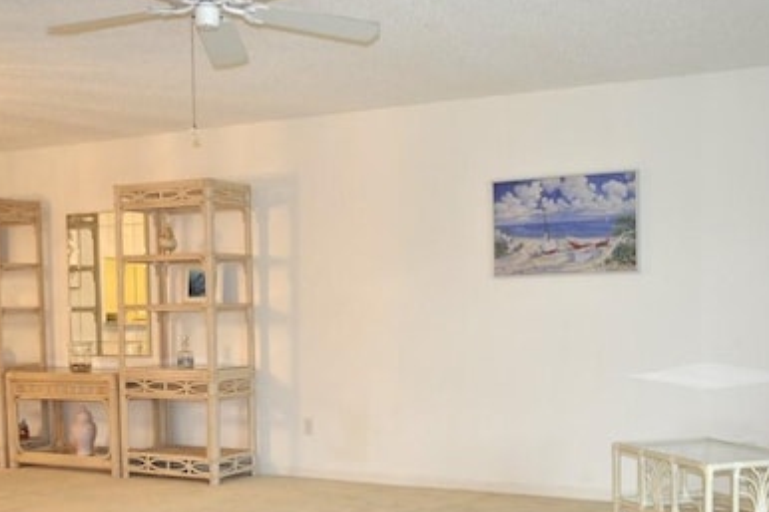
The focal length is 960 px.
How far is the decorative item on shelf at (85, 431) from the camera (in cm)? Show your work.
Edges: (83, 405), (83, 456)
Actual span: about 36.6 cm
Apparent span = 456 - 405 = 51 px
Depth = focal length * actual span / apparent span = 960 * 36.6 / 51 = 688.9 cm
